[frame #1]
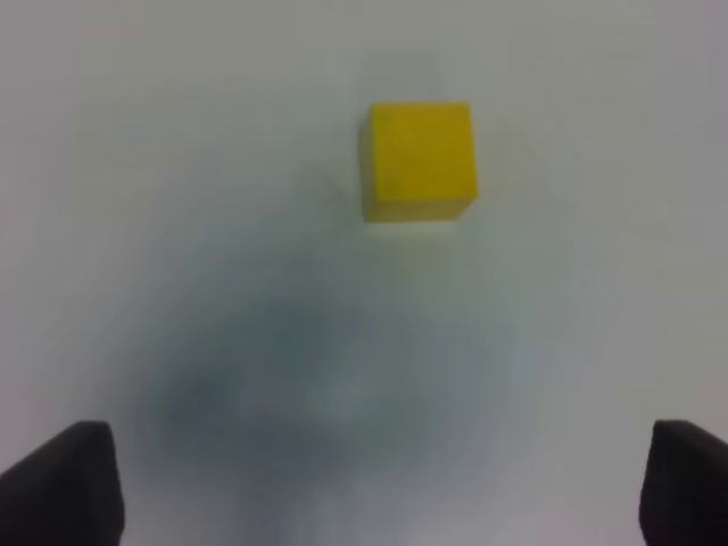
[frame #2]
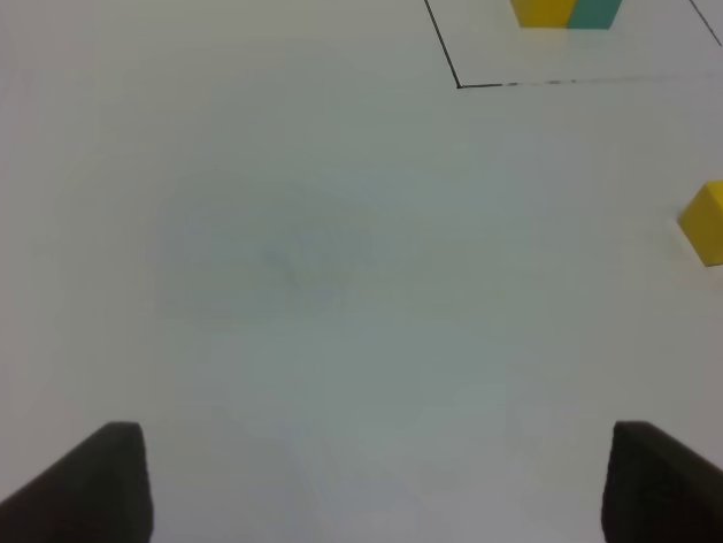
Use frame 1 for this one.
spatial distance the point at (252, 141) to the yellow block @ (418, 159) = 7 cm
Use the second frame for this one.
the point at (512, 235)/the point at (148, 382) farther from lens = the point at (512, 235)
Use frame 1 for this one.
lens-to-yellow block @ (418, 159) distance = 25 cm
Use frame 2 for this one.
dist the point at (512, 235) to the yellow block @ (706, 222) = 12 cm
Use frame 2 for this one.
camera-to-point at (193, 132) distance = 46 cm
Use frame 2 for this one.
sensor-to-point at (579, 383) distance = 39 cm
